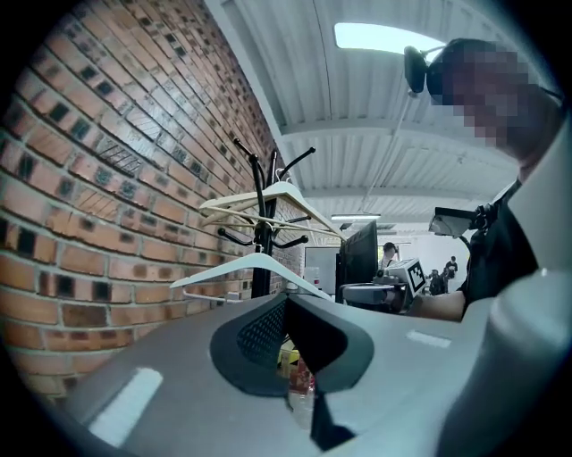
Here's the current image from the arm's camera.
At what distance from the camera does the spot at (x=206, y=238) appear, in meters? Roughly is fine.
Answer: I'd estimate 0.48 meters.
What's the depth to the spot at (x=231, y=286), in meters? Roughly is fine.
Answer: Maybe 0.60 meters.
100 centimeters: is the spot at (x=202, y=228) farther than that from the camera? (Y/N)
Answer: N
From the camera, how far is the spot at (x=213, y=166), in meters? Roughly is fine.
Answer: It's roughly 0.49 meters from the lens.
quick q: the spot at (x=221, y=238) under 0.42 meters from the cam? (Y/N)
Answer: N
